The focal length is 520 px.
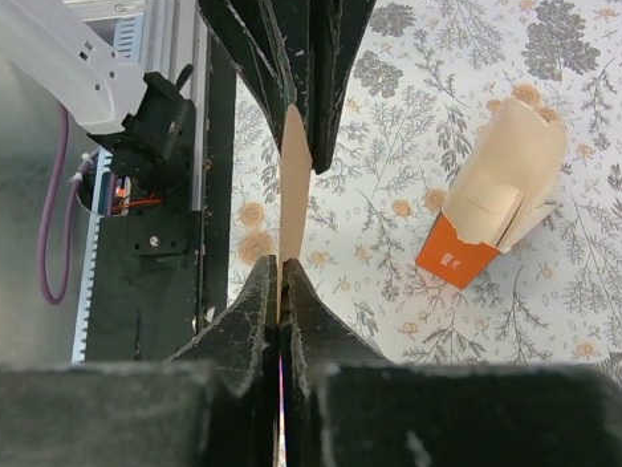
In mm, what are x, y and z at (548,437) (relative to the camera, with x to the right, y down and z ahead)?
(14, 12, 33)

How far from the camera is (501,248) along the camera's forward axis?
414 millimetres

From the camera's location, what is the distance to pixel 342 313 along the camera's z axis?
52.8 centimetres

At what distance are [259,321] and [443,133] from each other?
542 mm

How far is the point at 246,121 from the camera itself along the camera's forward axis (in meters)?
0.62

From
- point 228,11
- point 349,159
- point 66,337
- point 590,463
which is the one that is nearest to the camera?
point 590,463

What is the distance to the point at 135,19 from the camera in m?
0.69

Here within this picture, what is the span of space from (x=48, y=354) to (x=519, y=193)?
51.7 centimetres

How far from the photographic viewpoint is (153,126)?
47.0cm

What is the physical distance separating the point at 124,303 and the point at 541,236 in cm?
43.9

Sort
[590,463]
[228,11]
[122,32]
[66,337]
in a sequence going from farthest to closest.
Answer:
[122,32] > [66,337] > [228,11] > [590,463]

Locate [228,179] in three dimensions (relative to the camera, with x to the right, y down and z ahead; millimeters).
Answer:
(-95, -62, 595)

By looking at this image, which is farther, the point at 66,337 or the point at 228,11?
the point at 66,337

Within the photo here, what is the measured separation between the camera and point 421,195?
571 millimetres

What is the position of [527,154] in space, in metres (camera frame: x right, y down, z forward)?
(0.196, -0.072, 0.477)

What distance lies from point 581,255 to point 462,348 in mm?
158

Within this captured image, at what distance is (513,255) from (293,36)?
0.45m

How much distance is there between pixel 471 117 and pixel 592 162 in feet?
0.45

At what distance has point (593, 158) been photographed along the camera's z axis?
575mm

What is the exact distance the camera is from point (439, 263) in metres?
0.49

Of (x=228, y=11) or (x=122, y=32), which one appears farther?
(x=122, y=32)

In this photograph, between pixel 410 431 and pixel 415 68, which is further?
pixel 415 68

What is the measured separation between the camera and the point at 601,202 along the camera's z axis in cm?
55.7
